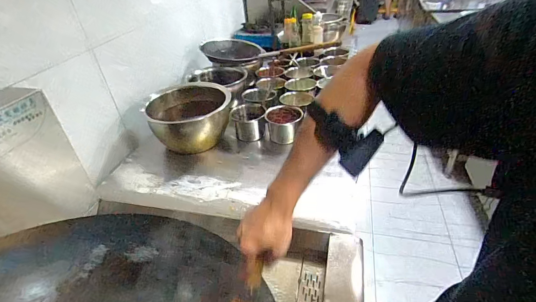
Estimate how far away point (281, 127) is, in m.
1.044
